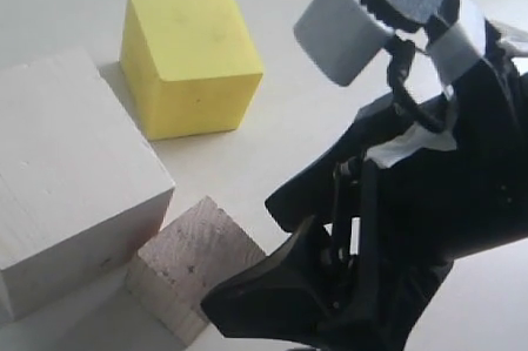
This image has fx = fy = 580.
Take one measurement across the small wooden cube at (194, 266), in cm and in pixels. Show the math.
True size ≈ 6.7 cm
Edges: (150, 311), (237, 224)
Apparent size = √((237 - 150)² + (311 - 224)²) = 123 px
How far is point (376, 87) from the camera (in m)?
0.44
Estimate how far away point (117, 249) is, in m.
0.29
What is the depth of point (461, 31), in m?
0.17
